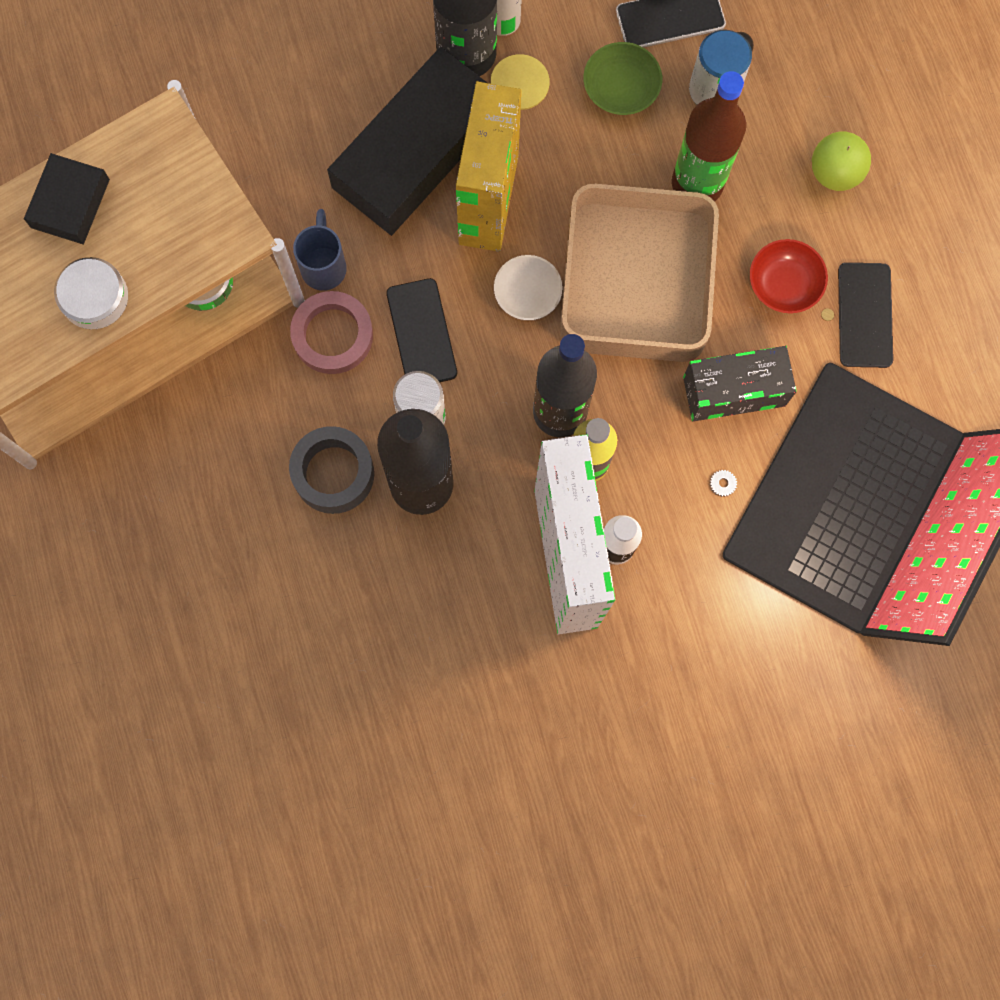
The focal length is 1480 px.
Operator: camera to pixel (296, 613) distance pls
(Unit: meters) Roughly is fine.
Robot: 2.0 m
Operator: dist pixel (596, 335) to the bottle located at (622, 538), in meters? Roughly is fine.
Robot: 0.3 m
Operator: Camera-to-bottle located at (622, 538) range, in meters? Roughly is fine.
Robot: 1.9 m
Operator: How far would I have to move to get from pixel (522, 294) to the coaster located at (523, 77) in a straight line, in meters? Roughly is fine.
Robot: 0.3 m
